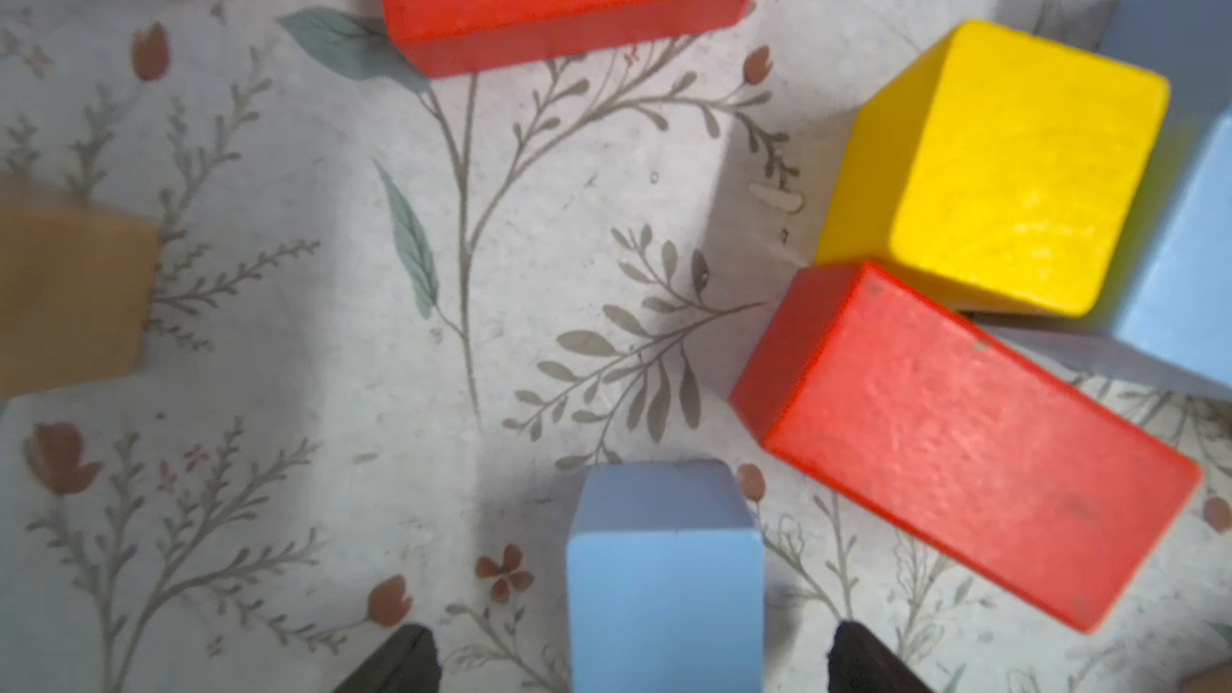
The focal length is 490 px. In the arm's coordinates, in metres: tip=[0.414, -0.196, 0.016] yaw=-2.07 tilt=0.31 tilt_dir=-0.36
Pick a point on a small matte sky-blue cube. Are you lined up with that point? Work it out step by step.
Small matte sky-blue cube: pixel (664, 603)
Where the gripper would land: (645, 647)
Error right in the picture ~ 0.004 m
Error up in the picture ~ 0.019 m
Picture right, in the arm's axes = (cos(yaw), sin(yaw)) = (cos(-2.07), sin(-2.07)) = (-0.479, -0.878)
Picture up, in the arm's axes = (-sin(yaw), cos(yaw)) = (0.878, -0.479)
Move = error right * picture right + error up * picture up = 0.004 * (-0.479, -0.878) + 0.019 * (0.878, -0.479) = (0.015, -0.013) m
Target = tip + move = (0.414, -0.196) + (0.015, -0.013) = (0.429, -0.209) m
Length of the move = sqrt(0.015**2 + (-0.013)**2) = 0.01985 m
Lined up (within 0.02 m)? 0.01985 < 0.02, so yes
